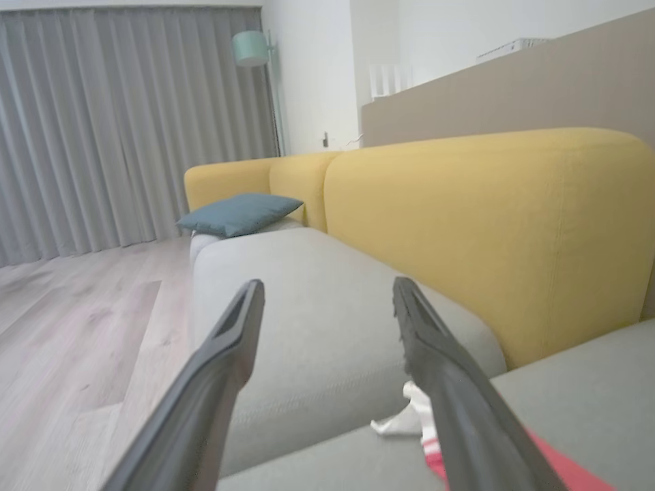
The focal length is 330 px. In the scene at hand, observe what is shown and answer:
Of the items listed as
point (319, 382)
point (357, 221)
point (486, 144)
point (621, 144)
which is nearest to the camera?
point (319, 382)

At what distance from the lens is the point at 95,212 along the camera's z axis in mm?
3106

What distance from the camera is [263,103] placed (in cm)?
345.8

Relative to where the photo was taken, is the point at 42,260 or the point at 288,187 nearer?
the point at 288,187

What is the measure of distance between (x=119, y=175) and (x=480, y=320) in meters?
3.438

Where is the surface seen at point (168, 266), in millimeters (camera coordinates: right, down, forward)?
(-1151, 156, 2390)

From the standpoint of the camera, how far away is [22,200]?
2.907m

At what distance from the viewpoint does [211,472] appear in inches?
2.35

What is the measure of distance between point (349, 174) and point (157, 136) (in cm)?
267.3

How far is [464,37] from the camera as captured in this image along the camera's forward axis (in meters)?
1.367

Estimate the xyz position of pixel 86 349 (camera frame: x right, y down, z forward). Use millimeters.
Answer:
(-995, 429, 1326)

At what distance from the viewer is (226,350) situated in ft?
0.250

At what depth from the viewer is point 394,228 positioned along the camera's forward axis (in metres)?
0.997

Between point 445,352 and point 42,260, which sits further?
point 42,260

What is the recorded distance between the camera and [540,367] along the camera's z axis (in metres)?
0.463

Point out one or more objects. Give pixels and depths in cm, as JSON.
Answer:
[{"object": "teal cushion", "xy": [239, 212], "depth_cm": 157.9}]

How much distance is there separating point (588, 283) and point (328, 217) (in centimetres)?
109.0

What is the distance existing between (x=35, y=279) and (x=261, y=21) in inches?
119.68
